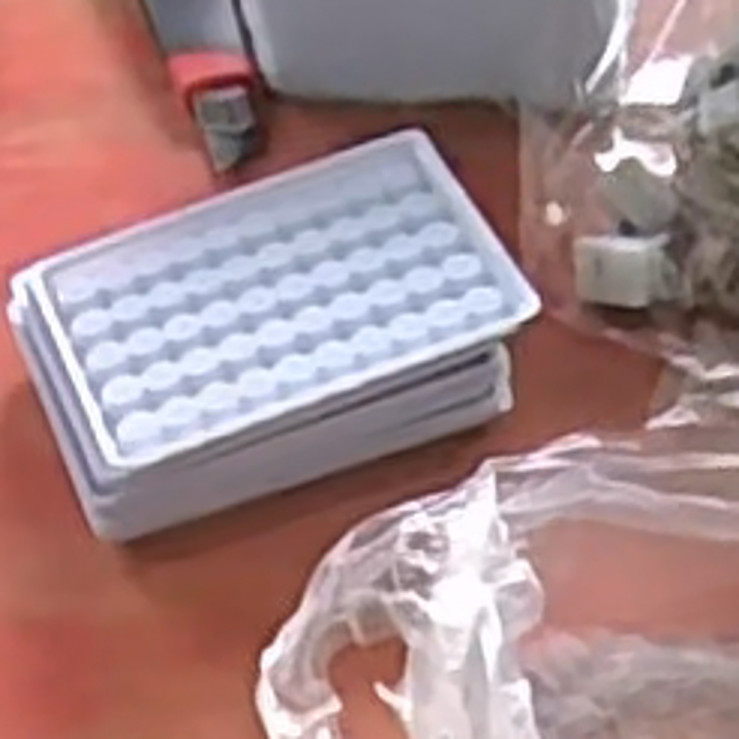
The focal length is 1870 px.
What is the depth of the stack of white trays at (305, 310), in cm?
55.8
